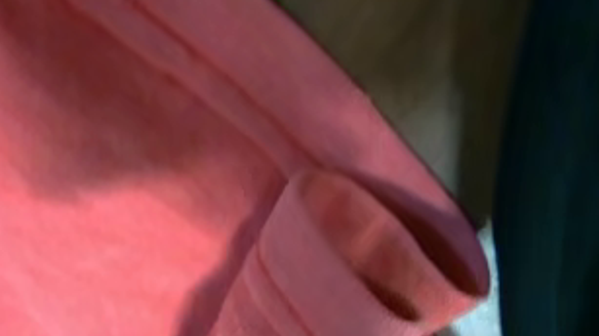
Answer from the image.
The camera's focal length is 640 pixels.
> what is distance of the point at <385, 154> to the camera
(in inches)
around 3.7 inches
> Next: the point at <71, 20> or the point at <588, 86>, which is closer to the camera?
the point at <588, 86>
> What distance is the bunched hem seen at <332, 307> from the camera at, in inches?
around 3.8 inches
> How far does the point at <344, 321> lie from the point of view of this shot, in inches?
around 3.8 inches
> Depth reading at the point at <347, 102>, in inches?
around 3.6 inches
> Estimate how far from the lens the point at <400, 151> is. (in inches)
around 3.7 inches
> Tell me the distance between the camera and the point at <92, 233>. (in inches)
around 4.3 inches
